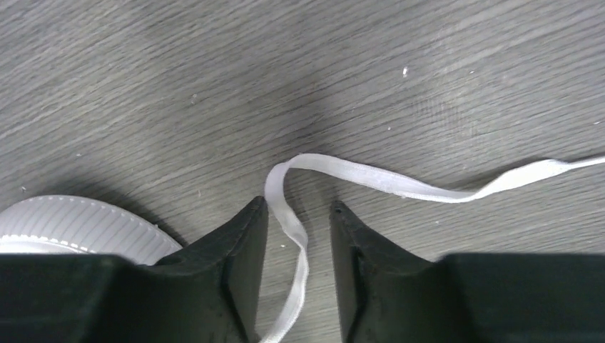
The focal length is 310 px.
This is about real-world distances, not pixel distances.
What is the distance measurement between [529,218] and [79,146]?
0.225m

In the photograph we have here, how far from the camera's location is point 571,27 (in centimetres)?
11.6

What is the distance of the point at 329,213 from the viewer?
0.154 meters

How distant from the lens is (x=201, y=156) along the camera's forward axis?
151 mm

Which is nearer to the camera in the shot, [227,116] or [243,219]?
[243,219]

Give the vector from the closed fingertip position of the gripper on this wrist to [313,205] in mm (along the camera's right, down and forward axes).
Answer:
(8, -1, 4)

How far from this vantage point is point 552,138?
131 mm

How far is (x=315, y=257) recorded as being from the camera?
0.541ft

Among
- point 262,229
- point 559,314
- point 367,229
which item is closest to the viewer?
point 559,314

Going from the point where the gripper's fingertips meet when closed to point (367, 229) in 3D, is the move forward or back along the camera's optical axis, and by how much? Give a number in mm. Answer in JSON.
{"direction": "back", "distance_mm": 45}

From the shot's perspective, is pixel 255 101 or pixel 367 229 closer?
pixel 367 229

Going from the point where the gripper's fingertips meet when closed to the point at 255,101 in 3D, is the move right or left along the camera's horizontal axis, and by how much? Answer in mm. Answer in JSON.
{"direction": "left", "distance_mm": 19}

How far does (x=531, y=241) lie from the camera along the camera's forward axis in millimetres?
148

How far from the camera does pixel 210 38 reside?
0.131 metres

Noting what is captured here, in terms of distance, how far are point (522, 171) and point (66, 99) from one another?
0.708 feet

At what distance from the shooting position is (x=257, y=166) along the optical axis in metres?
0.150

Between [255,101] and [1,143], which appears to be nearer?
[255,101]

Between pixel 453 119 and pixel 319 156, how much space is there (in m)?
0.060

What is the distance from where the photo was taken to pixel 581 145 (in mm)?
130

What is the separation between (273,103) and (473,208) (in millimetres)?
106

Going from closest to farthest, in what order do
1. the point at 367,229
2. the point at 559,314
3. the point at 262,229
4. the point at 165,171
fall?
the point at 559,314, the point at 367,229, the point at 262,229, the point at 165,171

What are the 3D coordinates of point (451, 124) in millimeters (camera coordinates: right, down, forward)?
(64, -21, 133)

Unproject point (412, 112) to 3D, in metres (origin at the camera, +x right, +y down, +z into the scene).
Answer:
(0.047, -0.026, 0.133)

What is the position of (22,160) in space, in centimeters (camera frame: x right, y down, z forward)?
(-15.0, -0.7, 16.3)

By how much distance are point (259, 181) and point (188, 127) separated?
42mm

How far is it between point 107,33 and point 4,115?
0.244 feet

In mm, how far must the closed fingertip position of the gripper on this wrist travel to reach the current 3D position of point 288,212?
9
